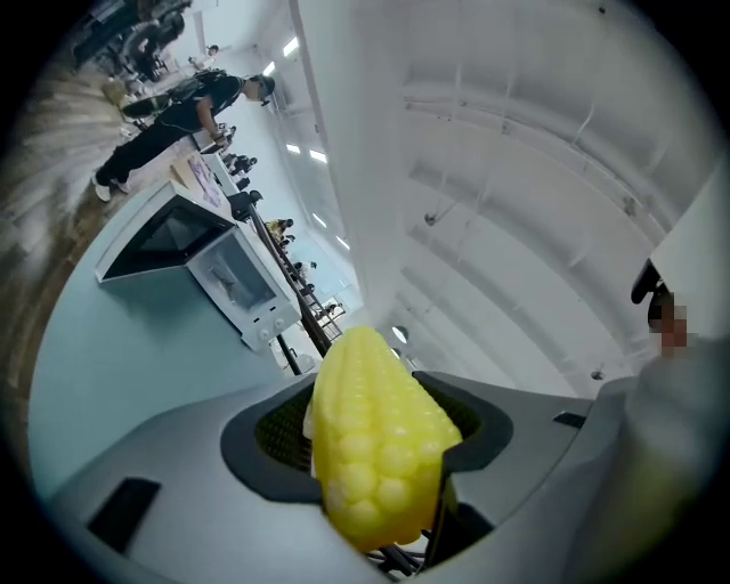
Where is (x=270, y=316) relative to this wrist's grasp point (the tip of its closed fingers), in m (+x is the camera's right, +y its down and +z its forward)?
(-0.369, 0.042, 0.487)

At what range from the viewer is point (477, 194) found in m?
2.01

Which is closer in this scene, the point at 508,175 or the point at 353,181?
the point at 508,175

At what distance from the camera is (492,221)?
201.9cm

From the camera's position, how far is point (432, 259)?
375.0 centimetres

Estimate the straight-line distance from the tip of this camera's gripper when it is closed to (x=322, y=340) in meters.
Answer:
0.82

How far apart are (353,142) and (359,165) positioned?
358mm

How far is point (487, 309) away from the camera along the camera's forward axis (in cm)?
314.8

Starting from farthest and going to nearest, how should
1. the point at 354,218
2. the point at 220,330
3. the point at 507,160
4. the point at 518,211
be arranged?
the point at 354,218 > the point at 518,211 > the point at 507,160 > the point at 220,330

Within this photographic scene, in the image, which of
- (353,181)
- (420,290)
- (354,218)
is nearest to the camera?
(353,181)

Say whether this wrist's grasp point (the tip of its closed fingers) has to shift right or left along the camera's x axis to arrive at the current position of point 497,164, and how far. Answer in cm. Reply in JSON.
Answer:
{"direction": "right", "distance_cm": 156.3}

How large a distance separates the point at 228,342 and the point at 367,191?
275.6 centimetres

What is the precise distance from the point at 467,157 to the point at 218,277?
9.268 feet

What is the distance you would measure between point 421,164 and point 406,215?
1.16 meters

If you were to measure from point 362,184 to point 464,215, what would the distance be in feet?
5.63

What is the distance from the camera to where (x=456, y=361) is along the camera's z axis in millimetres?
4971

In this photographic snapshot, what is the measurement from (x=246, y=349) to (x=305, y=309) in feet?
1.41

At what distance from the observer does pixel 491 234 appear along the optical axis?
7.648ft

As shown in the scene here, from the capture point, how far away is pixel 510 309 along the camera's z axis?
269.5 cm

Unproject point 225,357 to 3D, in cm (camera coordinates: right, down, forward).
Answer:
(-43.4, 20.4, 42.2)

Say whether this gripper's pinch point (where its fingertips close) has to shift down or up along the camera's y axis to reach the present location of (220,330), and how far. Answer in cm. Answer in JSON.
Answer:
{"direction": "down", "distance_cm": 8.0}

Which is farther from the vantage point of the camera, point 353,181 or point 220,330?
point 353,181

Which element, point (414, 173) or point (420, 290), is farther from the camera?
point (420, 290)

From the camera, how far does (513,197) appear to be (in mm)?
1608

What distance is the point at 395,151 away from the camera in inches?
87.27

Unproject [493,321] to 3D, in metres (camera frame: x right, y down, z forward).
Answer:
(2.664, 0.633, 3.142)

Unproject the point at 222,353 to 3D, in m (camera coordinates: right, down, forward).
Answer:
(-0.444, 0.191, 0.424)
